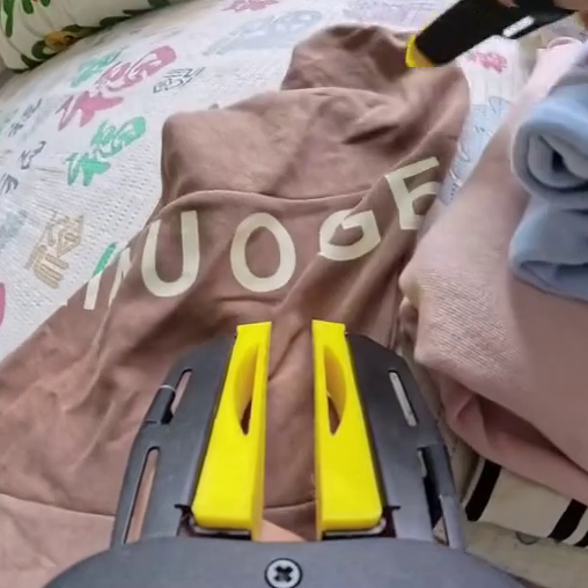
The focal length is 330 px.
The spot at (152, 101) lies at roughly 34 centimetres from the camera.
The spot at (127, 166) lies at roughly 29 centimetres from the camera.
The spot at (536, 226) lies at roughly 10 centimetres from the camera.
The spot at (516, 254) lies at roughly 10 centimetres from the camera.
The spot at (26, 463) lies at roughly 15 centimetres from the camera.
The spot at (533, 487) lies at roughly 11 centimetres from the camera.
